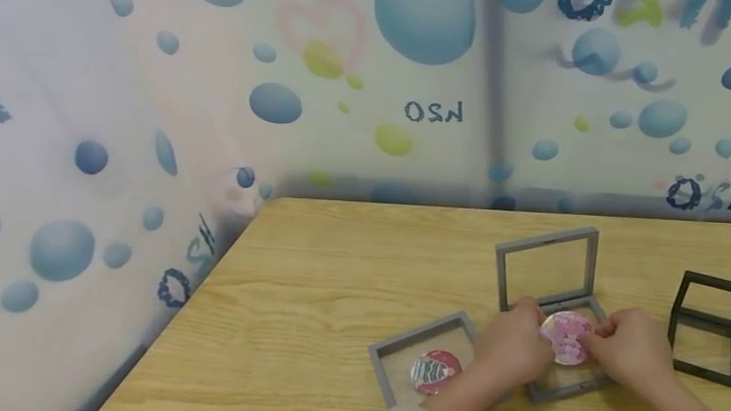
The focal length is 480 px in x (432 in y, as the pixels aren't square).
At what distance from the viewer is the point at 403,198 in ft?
2.463

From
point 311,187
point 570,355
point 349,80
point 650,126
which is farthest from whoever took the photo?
point 311,187

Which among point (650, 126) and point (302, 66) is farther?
point (302, 66)

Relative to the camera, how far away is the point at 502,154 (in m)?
0.648

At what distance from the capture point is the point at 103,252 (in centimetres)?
54.3

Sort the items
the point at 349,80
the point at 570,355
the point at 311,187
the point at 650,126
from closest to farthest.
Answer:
the point at 570,355
the point at 650,126
the point at 349,80
the point at 311,187

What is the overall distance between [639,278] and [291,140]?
1.678ft

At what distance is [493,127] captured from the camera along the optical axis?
62.0 cm

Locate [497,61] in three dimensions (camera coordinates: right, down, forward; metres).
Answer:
(0.155, -0.194, 0.555)

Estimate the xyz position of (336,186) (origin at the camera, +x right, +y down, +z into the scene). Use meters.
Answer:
(-0.043, -0.033, 0.775)

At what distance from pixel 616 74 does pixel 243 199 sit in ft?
1.750

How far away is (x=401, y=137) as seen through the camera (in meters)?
0.674

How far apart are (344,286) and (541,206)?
310 millimetres

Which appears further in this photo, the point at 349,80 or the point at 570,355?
the point at 349,80

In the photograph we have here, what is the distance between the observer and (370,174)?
0.743 m

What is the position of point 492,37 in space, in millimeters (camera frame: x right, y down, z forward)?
(144, -216, 533)

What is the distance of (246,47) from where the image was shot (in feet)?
2.113

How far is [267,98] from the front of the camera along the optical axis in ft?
2.258

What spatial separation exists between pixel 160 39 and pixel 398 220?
367 millimetres

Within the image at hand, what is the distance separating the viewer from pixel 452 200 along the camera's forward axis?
0.728 m

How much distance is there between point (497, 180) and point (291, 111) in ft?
1.002

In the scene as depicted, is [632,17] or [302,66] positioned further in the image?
[302,66]

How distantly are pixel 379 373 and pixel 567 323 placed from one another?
0.194 metres
